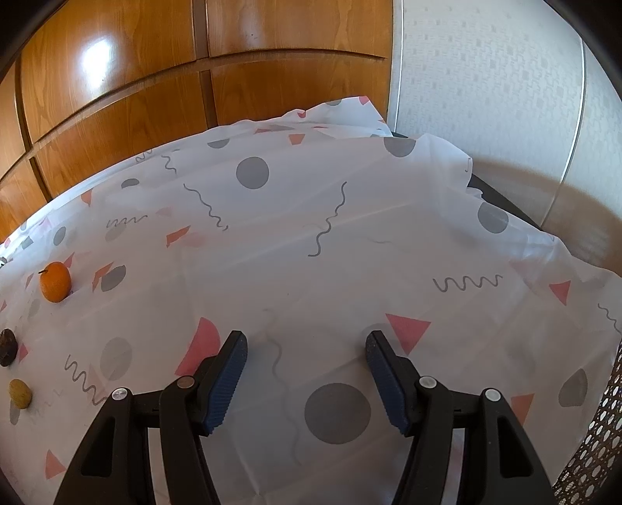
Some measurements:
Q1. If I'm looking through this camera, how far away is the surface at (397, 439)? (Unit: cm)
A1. 8.2 cm

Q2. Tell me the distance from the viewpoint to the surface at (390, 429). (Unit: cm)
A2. 8.6 cm

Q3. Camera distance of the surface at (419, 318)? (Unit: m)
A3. 0.127 m

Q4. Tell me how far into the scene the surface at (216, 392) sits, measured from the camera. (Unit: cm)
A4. 7.2 cm

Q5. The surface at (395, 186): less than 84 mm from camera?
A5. no

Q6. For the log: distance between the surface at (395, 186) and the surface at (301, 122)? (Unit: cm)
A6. 22.1 cm

